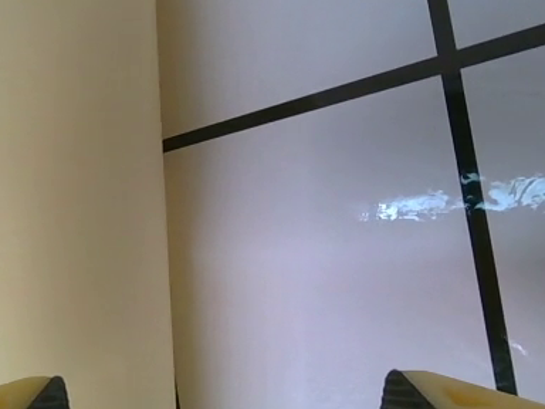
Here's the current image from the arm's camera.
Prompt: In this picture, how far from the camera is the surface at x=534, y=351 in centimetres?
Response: Close to 12 cm.

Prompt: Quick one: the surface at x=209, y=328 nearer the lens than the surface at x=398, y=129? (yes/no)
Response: no

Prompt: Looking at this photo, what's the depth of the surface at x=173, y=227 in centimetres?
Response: It's about 17 cm away.

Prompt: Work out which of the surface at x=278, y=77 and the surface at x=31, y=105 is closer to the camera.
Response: The surface at x=31, y=105 is nearer.

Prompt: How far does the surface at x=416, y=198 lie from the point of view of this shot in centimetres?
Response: The surface at x=416, y=198 sits about 13 cm away.

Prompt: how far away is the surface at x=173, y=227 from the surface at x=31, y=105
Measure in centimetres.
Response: My estimate is 7 cm.

